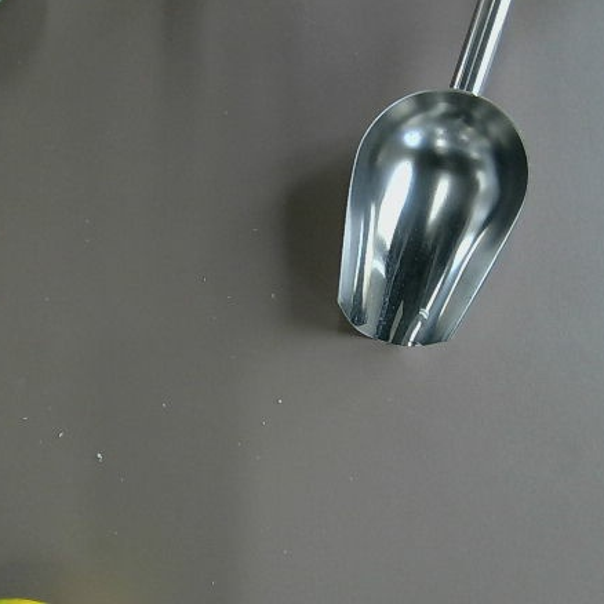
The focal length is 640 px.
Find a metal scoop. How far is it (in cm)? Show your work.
Pixel: (439, 175)
Endpoints: (368, 129), (525, 152)
Apparent size = √((525 - 368)² + (152 - 129)²) = 159 px
True size ≈ 8.6 cm
Distance = focal length · true size / apparent size = 640 · 8.6 / 159 = 34.6 cm
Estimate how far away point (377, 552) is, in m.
0.372
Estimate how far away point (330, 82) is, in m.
0.405
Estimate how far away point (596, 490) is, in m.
0.372
